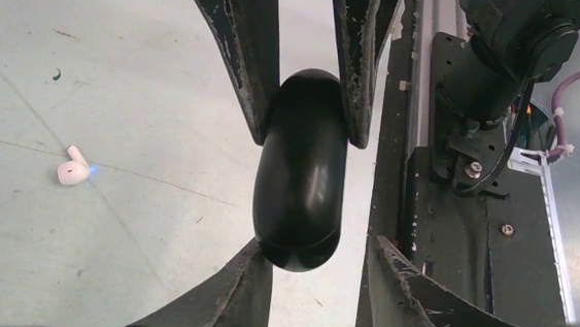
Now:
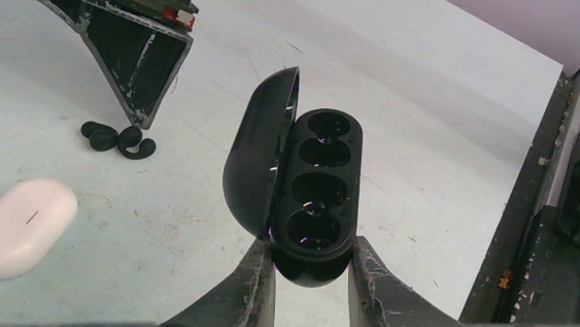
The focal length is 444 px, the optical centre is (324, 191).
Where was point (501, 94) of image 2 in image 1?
hidden
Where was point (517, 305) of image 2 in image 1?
hidden
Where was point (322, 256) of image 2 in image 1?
moved
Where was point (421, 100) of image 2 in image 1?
hidden
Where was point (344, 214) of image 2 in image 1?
moved
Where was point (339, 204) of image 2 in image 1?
moved
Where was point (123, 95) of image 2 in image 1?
out of view
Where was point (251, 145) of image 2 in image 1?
moved
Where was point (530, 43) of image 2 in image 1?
out of view
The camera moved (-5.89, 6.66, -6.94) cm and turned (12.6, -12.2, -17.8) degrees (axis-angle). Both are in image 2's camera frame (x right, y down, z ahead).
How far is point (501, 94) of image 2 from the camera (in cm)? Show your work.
Same point in image 1: hidden, so can't triangulate
Depth by eye: about 53.6 cm
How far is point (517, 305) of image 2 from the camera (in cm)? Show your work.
Same point in image 1: hidden, so can't triangulate
Depth by eye: about 33.1 cm
